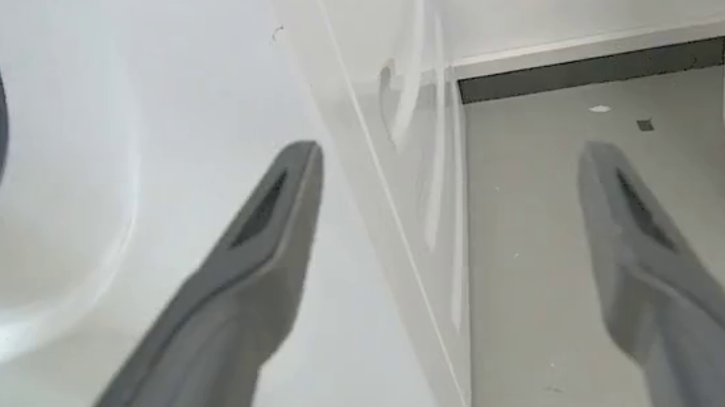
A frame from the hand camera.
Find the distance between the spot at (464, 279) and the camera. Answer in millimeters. 642mm.
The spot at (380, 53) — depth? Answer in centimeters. 40.7cm.
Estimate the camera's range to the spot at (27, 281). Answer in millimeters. 413mm.
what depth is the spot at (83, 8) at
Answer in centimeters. 27.3cm.
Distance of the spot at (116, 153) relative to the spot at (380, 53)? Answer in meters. 0.169m.
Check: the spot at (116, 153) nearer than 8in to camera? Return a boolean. False
